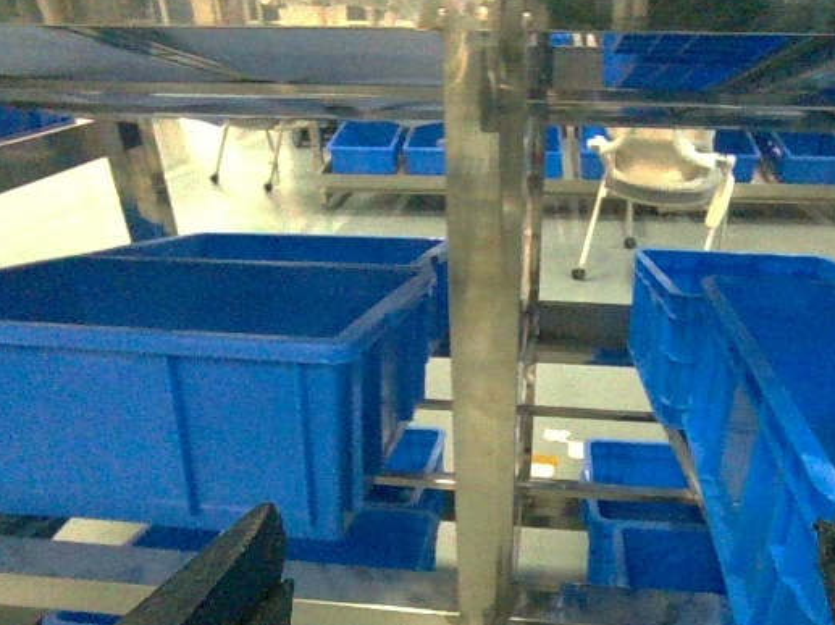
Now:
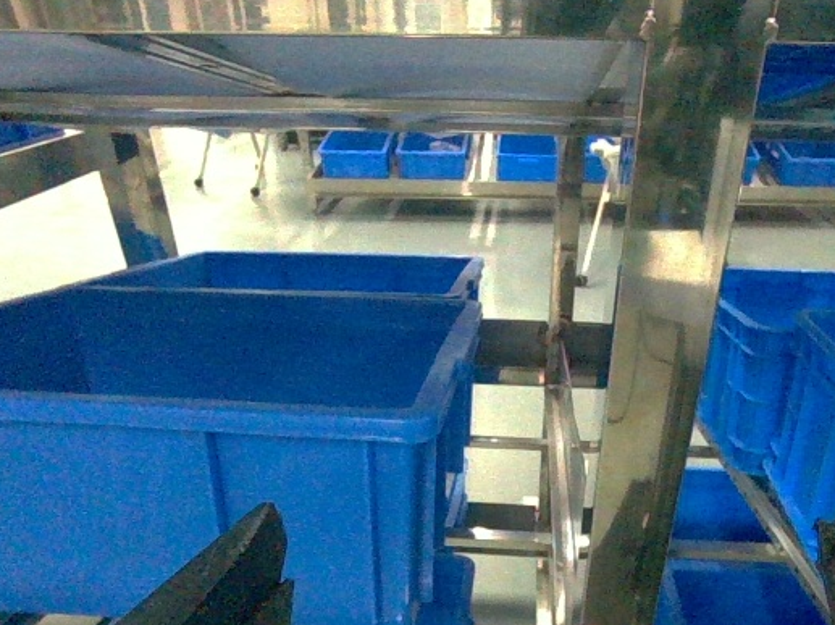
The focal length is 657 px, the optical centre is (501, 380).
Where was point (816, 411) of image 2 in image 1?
[711, 361]
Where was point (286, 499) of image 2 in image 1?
[233, 413]
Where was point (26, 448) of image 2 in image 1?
[23, 368]
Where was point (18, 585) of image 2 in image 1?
[17, 489]
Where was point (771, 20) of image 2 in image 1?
[528, 13]
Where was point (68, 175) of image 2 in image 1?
[78, 160]
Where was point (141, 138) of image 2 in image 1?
[143, 128]
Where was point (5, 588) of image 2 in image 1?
[7, 492]
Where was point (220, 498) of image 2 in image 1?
[179, 412]
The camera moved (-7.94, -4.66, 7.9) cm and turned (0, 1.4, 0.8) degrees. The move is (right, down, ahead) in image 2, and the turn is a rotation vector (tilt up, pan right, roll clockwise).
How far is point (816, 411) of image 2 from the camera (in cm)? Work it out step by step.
In image 1: (711, 361)
Lens distortion: small
Corrected for the turn = (711, 361) rotated by (0, -1.4, -0.8) degrees = (693, 358)
Parallax in x = 693 − 816 = -123 px
Pixels from centre = 693 − 501 = 192 px
Depth = (focal length × move right − pixels from centre × move ahead) ÷ parallax = (657 × (-7.94) − 192 × 7.9) ÷ (-123) = (-5216.58 − 1516.8) ÷ (-123) = -6733.38 ÷ (-123) = 54.7 cm
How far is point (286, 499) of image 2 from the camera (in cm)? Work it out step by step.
In image 1: (233, 413)
Lens distortion: small
Corrected for the turn = (233, 413) rotated by (0, -1.4, -0.8) degrees = (215, 417)
Parallax in y = 417 − 499 = -82 px
Pixels from centre = 417 − 380 = 37 px
Depth = (focal length × move down − pixels from centre × move ahead) ÷ parallax = (657 × (-4.66) − 37 × 7.9) ÷ (-82) = (-3061.62 − 292.3) ÷ (-82) = -3353.92 ÷ (-82) = 40.9 cm
